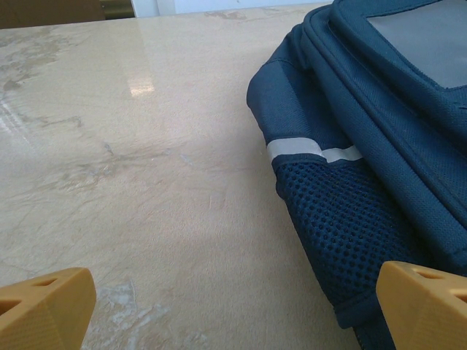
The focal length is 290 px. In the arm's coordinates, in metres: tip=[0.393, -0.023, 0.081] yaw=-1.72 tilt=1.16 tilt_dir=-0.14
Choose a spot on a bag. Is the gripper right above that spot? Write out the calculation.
Bag: pixel (365, 146)
Spot straight below the gripper: (234, 323)
Error right in the image: about 0.062 m
Error up in the image: about 0.063 m
Image right, in the arm's axes = (cos(yaw), sin(yaw)) = (cos(-1.72), sin(-1.72)) = (-0.149, -0.989)
Image up, in the arm's axes = (-sin(yaw), cos(yaw)) = (0.989, -0.149)
Move = error right * image right + error up * image up = 0.062 * (-0.149, -0.989) + 0.063 * (0.989, -0.149) = (0.053, -0.071) m
New position = tip + move = (0.393, -0.023) + (0.053, -0.071) = (0.446, -0.094) m
Distance to move = sqrt(0.053^2 + (-0.071)^2) = 0.089 m
Lined up (within 0.02 m)? 0.089 >= 0.02, so no
